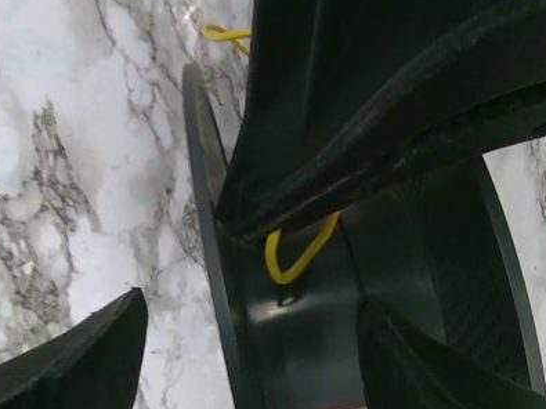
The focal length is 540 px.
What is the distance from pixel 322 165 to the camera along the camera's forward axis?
0.110 m

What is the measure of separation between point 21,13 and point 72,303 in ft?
0.516

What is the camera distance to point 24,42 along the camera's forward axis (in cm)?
28.6

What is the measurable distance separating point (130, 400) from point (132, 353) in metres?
0.012

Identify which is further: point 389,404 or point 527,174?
point 527,174

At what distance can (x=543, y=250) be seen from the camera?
0.319 m

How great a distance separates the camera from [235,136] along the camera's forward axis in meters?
0.299

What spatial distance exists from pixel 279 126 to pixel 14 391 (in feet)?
0.258

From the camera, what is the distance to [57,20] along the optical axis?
0.936 feet

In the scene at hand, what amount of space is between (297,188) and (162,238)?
0.200 m

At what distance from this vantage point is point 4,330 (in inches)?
12.07

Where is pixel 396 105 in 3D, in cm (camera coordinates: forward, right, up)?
(9.2, 2.1, 1.6)

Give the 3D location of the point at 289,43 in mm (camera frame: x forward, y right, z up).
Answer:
(129, 4, 37)

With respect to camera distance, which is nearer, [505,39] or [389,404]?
[505,39]

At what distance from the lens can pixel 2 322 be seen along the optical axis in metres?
0.306

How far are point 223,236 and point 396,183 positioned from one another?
0.046m

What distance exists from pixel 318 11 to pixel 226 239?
5.9cm

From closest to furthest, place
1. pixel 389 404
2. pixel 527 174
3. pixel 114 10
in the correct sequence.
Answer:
pixel 389 404
pixel 114 10
pixel 527 174

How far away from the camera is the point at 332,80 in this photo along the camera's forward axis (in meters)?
0.115

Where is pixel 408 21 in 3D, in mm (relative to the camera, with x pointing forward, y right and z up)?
(100, 25, 33)

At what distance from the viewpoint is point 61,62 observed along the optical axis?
0.946ft

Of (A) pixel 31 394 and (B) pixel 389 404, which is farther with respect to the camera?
(B) pixel 389 404

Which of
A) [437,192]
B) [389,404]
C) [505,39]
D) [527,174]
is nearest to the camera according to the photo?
[505,39]
